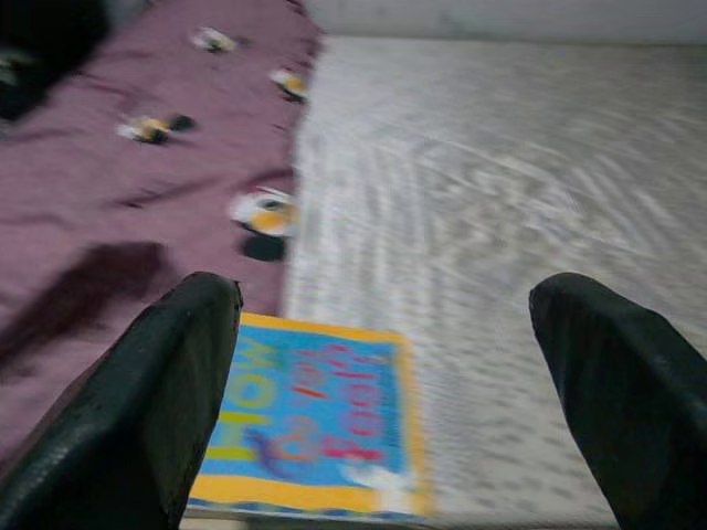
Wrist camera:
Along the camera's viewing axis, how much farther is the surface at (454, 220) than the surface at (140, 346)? It's 0.514 meters farther away.
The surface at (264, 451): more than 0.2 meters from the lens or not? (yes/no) yes
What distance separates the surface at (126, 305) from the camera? Its depth is about 0.386 meters.
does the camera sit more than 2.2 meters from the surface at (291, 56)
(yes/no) no
